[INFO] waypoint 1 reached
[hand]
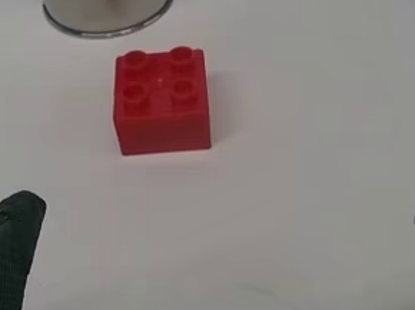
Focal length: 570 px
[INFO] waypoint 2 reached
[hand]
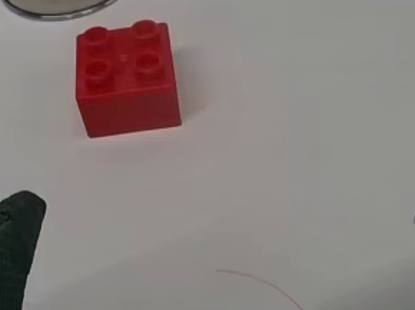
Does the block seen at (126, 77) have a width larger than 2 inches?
No.

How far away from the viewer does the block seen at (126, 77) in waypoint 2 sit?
The block seen at (126, 77) in waypoint 2 has a depth from the camera of 6.9 inches.

